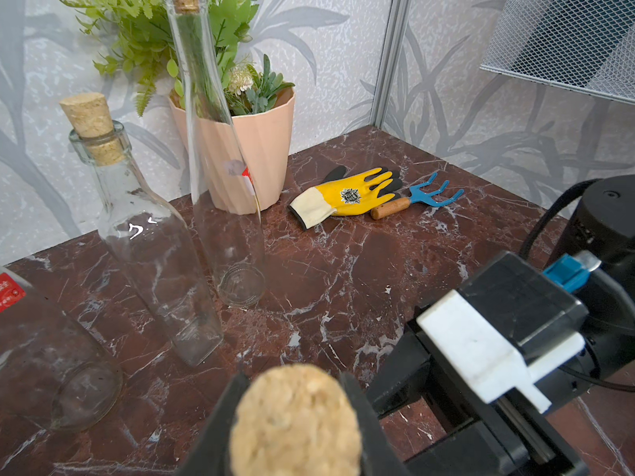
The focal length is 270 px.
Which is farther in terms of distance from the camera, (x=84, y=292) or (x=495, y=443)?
(x=84, y=292)

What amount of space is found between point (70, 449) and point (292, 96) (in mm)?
499

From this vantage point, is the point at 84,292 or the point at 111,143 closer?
the point at 111,143

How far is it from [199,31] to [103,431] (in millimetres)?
361

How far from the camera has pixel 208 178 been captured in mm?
242

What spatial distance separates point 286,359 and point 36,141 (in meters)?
0.464

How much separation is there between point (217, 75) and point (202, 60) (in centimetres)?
1.6

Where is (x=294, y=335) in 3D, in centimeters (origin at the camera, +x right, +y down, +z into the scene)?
(-3.2, 11.9, 34.8)

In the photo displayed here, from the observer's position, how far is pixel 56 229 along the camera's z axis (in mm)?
424

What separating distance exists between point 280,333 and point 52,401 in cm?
22.7

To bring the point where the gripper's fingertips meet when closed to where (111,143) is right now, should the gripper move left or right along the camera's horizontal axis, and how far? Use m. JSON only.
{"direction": "left", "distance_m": 0.119}

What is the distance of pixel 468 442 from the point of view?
13.7 cm

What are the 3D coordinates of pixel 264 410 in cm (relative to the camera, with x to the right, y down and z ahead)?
(-1.4, 4.1, 6.7)

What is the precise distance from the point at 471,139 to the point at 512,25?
25.0 cm

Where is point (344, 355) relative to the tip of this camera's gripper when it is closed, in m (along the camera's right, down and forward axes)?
(0.040, 0.087, 0.243)

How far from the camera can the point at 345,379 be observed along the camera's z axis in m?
0.090

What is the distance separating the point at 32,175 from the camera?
0.370 metres

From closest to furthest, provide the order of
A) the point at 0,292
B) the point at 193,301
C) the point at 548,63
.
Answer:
the point at 0,292 → the point at 193,301 → the point at 548,63

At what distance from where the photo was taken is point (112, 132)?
15.4cm

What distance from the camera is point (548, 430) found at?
0.134m

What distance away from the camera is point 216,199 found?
0.834 ft

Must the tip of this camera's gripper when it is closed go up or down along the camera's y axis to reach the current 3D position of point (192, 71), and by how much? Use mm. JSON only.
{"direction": "up", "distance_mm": 170}

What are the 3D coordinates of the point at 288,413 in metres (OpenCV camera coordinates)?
(-0.008, 0.041, 0.066)

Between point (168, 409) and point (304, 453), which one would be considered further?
point (168, 409)

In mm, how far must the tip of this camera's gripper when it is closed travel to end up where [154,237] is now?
160

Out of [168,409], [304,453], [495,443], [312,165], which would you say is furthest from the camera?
[312,165]

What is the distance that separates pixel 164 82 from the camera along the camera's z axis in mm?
427
